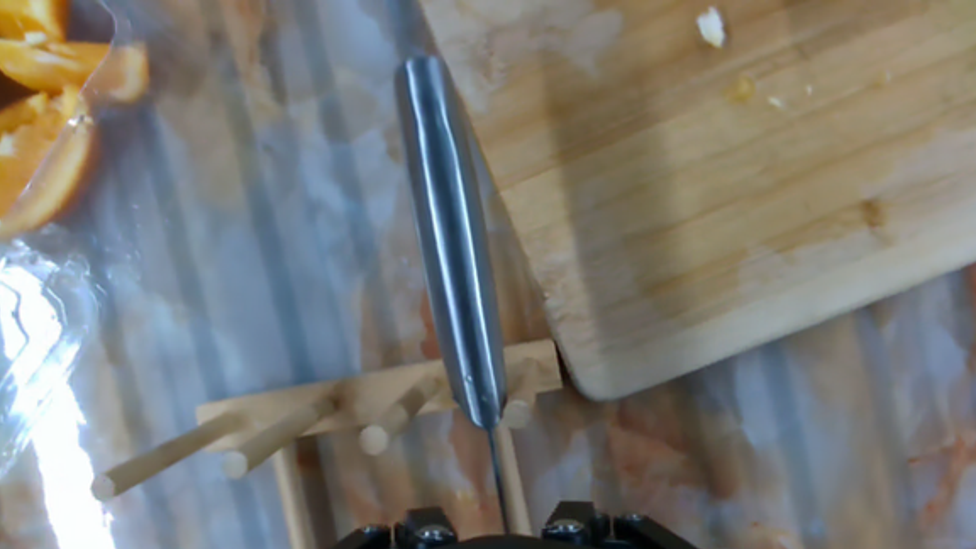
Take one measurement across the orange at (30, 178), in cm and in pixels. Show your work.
Real size: about 5.0 cm
Edges: (4, 108), (47, 223)
Size in the image = sqrt((47 - 4)^2 + (223 - 108)^2) = 123 px
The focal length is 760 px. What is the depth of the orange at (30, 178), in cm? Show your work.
Depth = focal length * real size / size in the image = 760 * 5.0 / 123 = 30.9 cm
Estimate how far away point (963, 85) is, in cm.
29.5
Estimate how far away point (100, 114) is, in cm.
32.6
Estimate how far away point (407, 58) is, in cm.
32.6
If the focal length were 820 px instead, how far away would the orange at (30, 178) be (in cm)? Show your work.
Depth = focal length * real size / size in the image = 820 * 5.0 / 123 = 33.3 cm
